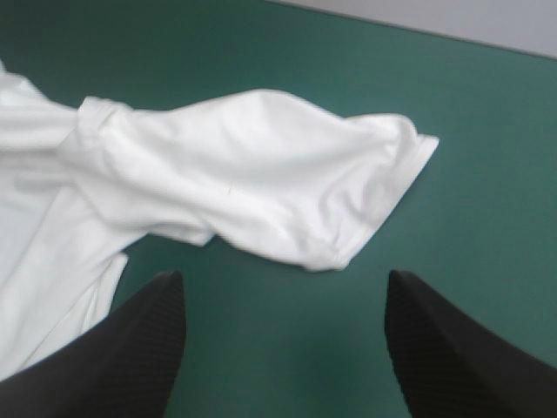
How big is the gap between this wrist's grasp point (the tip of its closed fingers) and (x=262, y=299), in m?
0.234

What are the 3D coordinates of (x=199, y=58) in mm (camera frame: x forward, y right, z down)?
(431, -78, -130)

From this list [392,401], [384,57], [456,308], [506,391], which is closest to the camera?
[506,391]

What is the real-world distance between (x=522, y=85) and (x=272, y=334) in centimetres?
30.6

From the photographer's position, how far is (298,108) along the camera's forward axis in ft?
1.144

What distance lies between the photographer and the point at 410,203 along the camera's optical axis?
1.186 feet

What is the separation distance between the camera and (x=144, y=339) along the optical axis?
0.092 meters

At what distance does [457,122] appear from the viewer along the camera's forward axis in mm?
380

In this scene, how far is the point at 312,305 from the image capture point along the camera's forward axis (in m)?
0.343

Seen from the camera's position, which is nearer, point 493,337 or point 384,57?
point 493,337

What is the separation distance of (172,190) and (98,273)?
87 mm

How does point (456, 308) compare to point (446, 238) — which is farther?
point (446, 238)

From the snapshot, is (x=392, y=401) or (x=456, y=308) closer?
(x=456, y=308)

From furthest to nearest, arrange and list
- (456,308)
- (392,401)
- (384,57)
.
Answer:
(384,57) → (392,401) → (456,308)

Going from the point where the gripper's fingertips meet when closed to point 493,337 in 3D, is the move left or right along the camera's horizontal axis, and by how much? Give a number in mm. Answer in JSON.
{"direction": "right", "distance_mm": 41}

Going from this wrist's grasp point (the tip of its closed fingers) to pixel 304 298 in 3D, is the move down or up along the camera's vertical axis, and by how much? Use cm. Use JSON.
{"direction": "down", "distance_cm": 5.6}

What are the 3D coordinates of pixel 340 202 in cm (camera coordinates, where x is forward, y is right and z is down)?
(32.9, 4.8, 1.1)

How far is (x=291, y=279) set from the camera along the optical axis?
1.150ft

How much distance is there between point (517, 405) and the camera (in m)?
0.061

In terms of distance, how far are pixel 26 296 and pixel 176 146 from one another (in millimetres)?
167

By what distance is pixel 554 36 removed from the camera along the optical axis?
398 mm

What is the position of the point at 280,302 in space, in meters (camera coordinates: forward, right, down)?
(0.346, 0.002, 0.092)

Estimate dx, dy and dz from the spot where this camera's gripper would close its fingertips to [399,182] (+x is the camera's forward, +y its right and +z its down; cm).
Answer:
(19.9, 9.0, -3.7)

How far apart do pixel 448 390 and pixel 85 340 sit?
0.230 ft

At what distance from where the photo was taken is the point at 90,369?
7.3cm

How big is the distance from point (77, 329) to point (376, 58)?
34.8cm

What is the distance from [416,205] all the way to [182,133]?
0.201m
